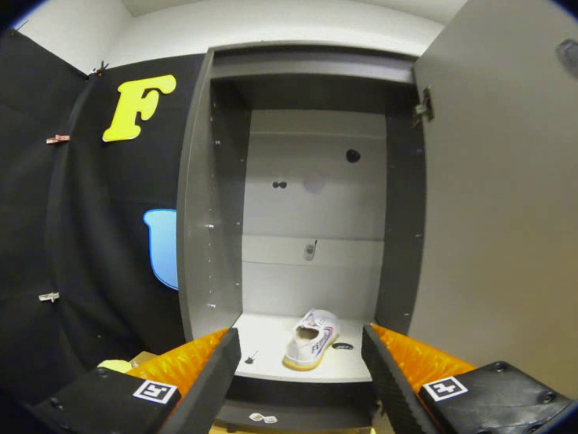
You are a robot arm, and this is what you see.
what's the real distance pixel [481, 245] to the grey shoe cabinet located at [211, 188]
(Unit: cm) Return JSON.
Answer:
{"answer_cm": 40.9}
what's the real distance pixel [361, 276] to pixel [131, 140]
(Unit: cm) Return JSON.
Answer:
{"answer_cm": 93.9}
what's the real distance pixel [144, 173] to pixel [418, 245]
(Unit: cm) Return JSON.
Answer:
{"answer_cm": 85.8}
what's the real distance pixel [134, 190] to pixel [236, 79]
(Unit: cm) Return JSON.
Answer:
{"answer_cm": 63.2}
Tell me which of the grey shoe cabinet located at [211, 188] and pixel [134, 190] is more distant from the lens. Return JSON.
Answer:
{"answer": "pixel [134, 190]"}
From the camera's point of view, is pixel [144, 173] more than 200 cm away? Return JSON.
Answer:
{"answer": false}
